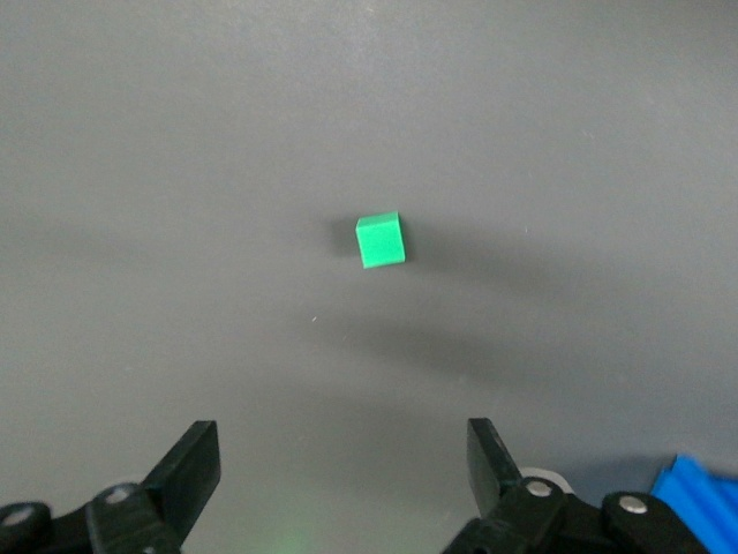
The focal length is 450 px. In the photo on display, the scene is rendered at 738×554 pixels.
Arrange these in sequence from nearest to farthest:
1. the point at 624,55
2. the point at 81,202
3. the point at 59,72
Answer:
1. the point at 624,55
2. the point at 59,72
3. the point at 81,202

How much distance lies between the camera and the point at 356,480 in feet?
1.619

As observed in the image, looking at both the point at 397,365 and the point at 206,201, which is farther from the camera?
the point at 397,365

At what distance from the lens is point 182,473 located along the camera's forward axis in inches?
4.88

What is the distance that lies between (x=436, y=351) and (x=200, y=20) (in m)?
0.350

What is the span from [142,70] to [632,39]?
1.281 feet

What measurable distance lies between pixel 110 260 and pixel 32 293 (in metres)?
0.093

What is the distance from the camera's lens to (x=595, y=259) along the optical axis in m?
0.400

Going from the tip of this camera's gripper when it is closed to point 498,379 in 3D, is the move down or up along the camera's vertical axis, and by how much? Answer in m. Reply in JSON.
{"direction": "down", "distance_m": 0.035}

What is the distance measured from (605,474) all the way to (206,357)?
1.445ft

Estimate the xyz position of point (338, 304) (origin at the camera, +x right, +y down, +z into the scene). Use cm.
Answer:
(-3.2, 2.1, 42.6)

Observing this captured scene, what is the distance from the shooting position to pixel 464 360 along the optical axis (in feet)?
1.442

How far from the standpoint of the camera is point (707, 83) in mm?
349

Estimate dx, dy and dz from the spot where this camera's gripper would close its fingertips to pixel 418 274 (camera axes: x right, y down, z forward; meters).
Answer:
(0.052, -0.069, 0.249)

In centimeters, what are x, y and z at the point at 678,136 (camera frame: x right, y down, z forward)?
(25.1, -11.9, 36.3)

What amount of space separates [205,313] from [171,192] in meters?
0.118

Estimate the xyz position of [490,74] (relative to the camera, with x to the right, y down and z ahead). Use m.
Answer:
(0.094, -0.166, 0.355)

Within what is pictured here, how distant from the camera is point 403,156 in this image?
1.244 ft

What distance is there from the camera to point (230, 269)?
0.420 m

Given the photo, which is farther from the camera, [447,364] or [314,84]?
[447,364]

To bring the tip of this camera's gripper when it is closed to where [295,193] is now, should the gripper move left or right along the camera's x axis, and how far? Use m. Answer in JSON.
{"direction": "left", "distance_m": 0.057}

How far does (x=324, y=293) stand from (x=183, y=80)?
21.7 centimetres

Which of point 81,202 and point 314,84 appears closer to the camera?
point 314,84

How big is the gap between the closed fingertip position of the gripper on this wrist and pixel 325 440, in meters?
0.334

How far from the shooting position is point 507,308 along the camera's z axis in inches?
16.51

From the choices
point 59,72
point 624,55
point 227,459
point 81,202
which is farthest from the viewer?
point 227,459

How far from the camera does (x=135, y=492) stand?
0.108 metres
